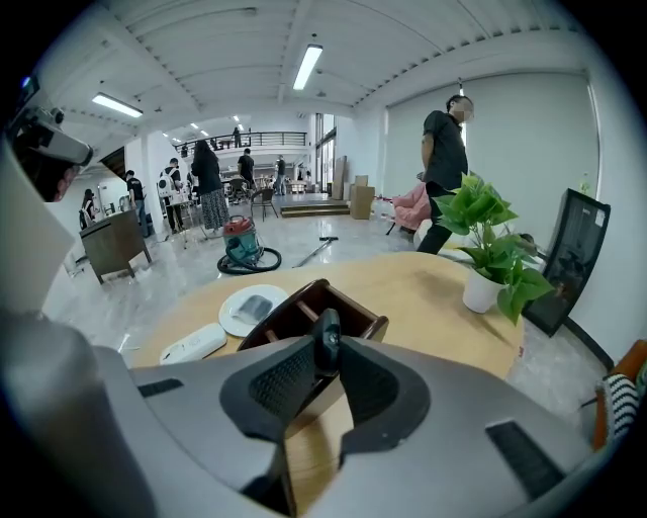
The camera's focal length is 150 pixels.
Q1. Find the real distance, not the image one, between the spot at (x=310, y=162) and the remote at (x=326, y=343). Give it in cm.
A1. Around 638.6 cm, point to point.

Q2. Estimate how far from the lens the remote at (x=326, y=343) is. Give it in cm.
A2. Looks like 9.5 cm.

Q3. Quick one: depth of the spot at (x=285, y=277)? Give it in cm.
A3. Somewhere near 41.9 cm.

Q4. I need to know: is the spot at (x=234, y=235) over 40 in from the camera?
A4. Yes.

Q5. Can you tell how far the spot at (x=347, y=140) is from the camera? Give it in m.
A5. It's 3.716 m away.

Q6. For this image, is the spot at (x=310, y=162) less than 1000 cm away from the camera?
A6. Yes.

